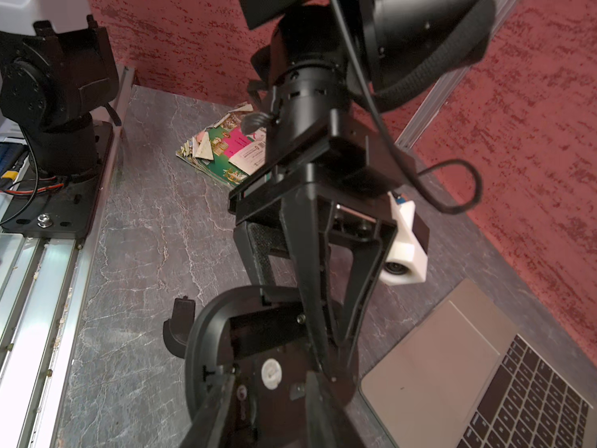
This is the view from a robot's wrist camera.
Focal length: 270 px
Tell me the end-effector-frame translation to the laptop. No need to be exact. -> 23 cm right, 20 cm down, 12 cm forward
